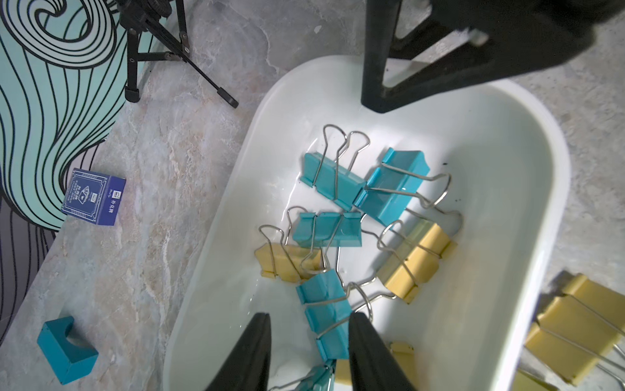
If I tell someone standing where the camera is to look left of the teal clip @ <337, 227> to find the yellow binder clip @ <565, 321>, is that correct advice? -> no
If you ran np.fliplr on the photo, which side would the yellow binder clip @ <565, 321> appear on, left or right? -> left
Hit the storage box @ <94, 193> sideways toward the farthest side edge of the frame. Which way is that, right or left? -> right
If this image were split down the middle into two tiles, which tile would lack the storage box @ <94, 193>, left or right? -> right
